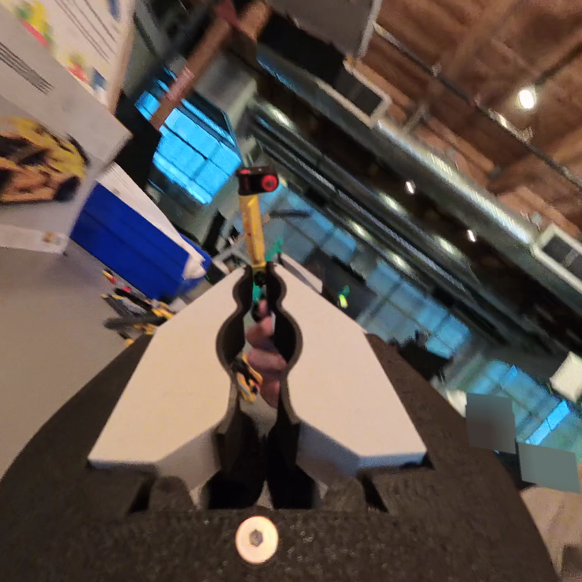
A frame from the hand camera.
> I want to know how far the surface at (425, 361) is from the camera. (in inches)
55.5
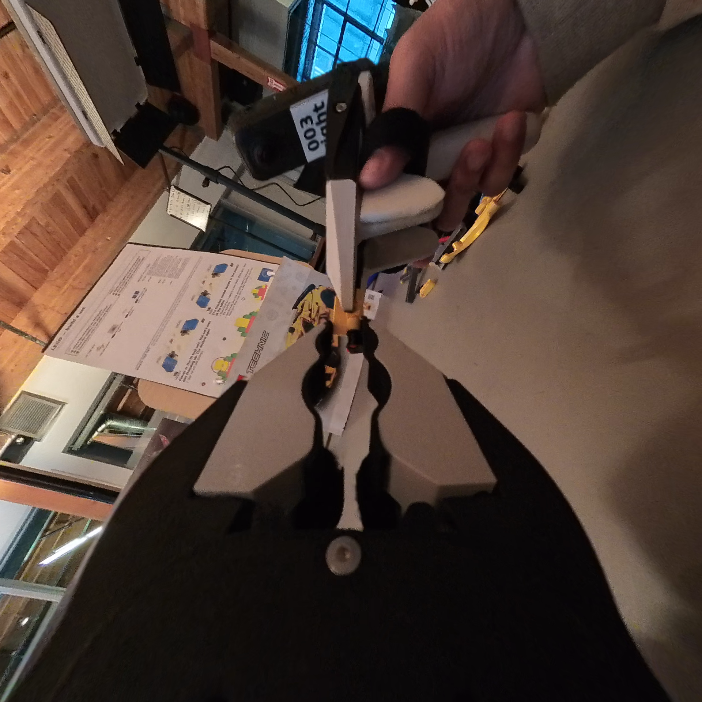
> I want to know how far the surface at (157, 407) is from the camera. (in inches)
19.0
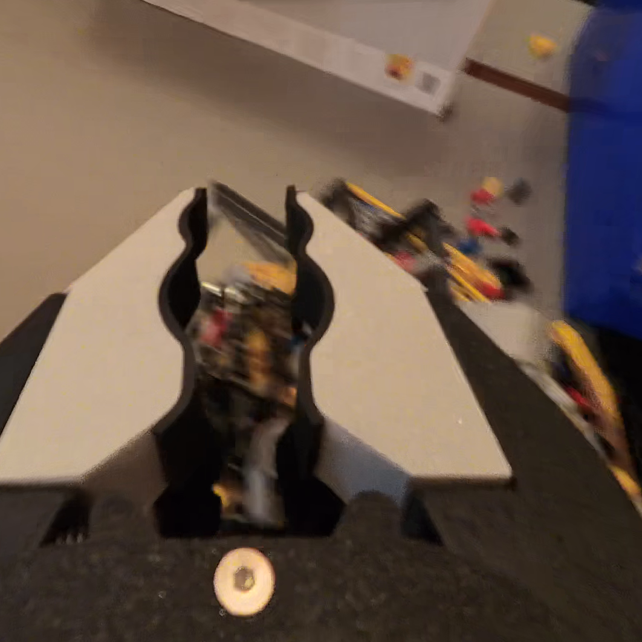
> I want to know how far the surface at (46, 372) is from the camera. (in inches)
2.9
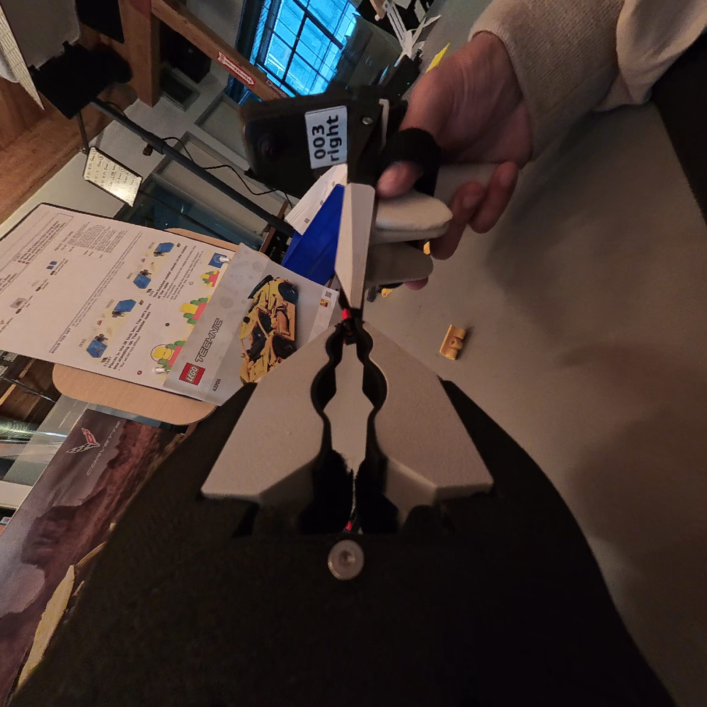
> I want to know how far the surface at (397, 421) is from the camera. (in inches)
3.2
